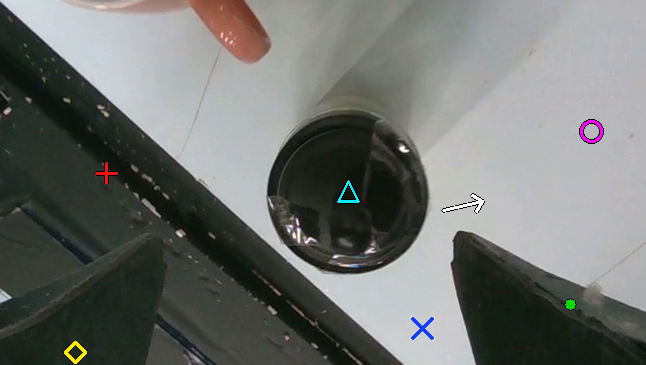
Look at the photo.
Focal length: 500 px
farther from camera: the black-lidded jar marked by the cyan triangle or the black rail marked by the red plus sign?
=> the black rail
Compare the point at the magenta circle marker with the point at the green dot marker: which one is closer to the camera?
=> the point at the green dot marker
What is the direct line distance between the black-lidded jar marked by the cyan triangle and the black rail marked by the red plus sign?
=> approx. 19.0 centimetres
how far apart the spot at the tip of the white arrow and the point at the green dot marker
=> approx. 21.0 centimetres
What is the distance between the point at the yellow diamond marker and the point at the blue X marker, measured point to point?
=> approx. 25.8 centimetres
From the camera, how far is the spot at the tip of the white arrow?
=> approx. 29.5 centimetres
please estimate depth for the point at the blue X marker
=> approx. 31.6 centimetres
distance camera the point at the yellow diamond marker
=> approx. 9.1 centimetres
